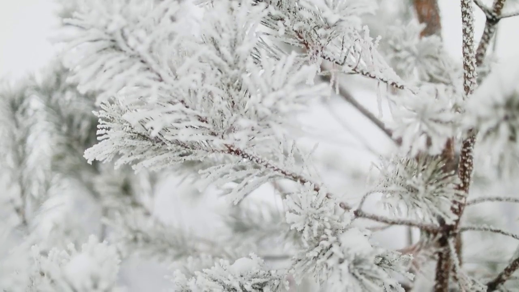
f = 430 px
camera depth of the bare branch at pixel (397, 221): 42 centimeters
